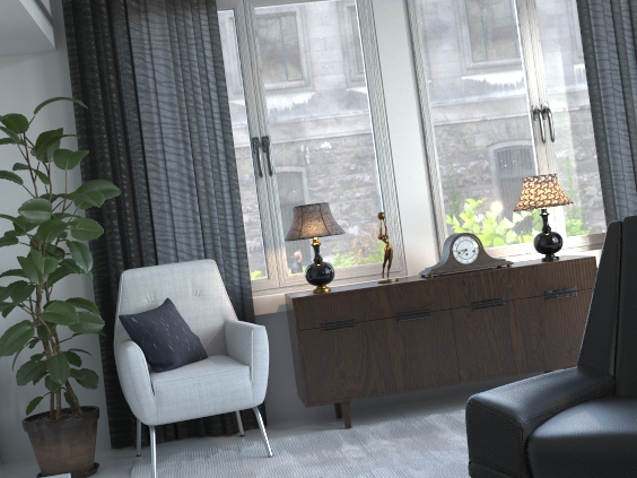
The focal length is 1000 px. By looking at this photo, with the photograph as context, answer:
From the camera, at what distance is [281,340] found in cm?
486

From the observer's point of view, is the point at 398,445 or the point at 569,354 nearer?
the point at 398,445

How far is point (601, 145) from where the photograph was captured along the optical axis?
4.91 m

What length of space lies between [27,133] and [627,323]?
305cm

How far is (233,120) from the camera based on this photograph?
191 inches

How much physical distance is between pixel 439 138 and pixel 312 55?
76 centimetres

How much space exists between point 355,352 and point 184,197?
1.07m

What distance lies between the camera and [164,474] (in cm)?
403

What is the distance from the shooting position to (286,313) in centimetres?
486

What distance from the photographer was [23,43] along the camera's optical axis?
448 centimetres

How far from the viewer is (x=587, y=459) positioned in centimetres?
225

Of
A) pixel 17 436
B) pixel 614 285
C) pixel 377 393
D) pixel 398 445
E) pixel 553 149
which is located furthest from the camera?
pixel 553 149

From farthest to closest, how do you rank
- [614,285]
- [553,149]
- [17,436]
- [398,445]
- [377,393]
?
[553,149] → [17,436] → [377,393] → [398,445] → [614,285]

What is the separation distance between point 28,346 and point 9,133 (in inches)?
36.3

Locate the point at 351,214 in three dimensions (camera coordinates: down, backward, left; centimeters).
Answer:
(-12, -493, -16)

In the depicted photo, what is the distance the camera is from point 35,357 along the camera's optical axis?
4325 millimetres

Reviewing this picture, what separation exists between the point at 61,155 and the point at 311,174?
131 cm

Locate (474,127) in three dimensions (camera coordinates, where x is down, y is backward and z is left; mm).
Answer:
(-562, -5002, -786)

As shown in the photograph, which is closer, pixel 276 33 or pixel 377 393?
pixel 377 393

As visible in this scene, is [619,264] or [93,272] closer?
[619,264]

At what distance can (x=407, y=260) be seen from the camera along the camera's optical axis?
493 centimetres

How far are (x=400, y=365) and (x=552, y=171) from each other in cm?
135

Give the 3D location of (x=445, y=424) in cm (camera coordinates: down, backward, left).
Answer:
(79, -428, -54)
